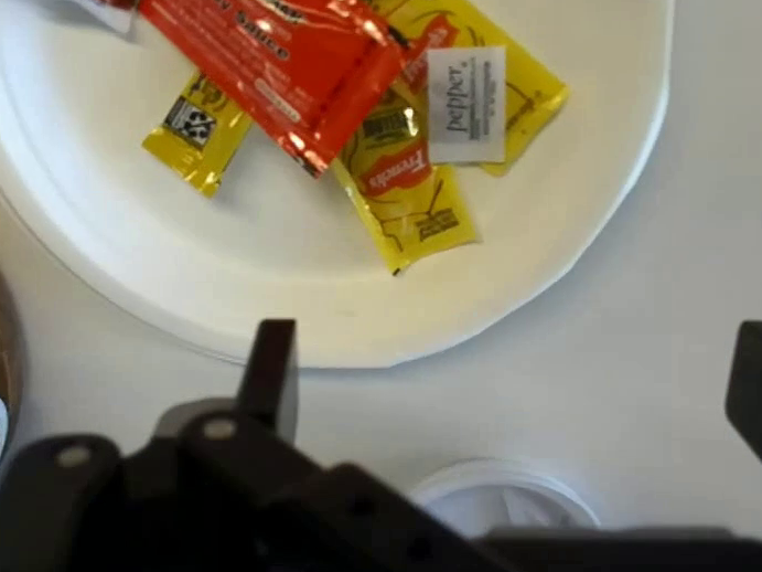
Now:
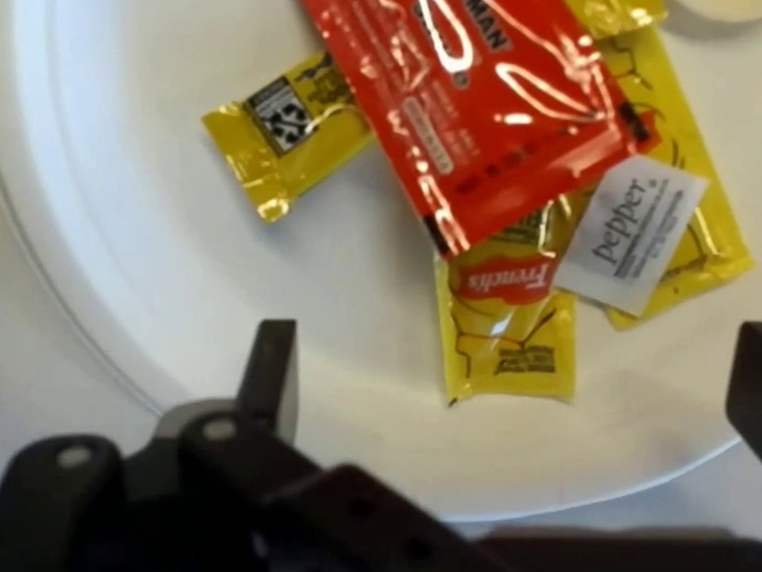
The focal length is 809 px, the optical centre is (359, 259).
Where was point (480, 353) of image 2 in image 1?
[402, 231]
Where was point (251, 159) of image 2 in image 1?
[184, 159]
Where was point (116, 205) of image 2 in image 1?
[113, 223]
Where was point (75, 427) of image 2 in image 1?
[158, 382]
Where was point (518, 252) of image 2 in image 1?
[395, 150]
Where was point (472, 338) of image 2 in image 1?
[391, 222]
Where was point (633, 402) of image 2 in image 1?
[524, 224]
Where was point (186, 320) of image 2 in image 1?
[192, 282]
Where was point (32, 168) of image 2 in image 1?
[48, 220]
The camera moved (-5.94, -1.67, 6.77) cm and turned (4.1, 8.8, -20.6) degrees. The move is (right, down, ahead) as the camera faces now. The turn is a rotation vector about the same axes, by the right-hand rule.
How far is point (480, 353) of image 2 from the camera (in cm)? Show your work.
In image 1: (402, 231)
Lens distortion: small
Corrected for the turn = (402, 231) rotated by (-4.1, -8.8, 20.6) degrees = (277, 283)
Parallax in x = 277 - 480 = -203 px
Pixels from centre = 277 - 359 = -82 px
Depth = (focal length * move right - pixels from centre * move ahead) / parallax = (809 * (-5.94) - (-82) * 6.77) / (-203) = (-4805.46 - (-555.14)) / (-203) = -4250.32 / (-203) = 20.9 cm
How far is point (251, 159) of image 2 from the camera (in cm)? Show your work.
In image 1: (184, 159)
Lens distortion: small
Corrected for the turn = (184, 159) rotated by (-4.1, -8.8, 20.6) degrees = (92, 134)
Parallax in x = 92 - 251 = -159 px
Pixels from centre = 92 - 359 = -267 px
Depth = (focal length * move right - pixels from centre * move ahead) / parallax = (809 * (-5.94) - (-267) * 6.77) / (-159) = (-4805.46 - (-1807.59)) / (-159) = -2997.87 / (-159) = 18.9 cm
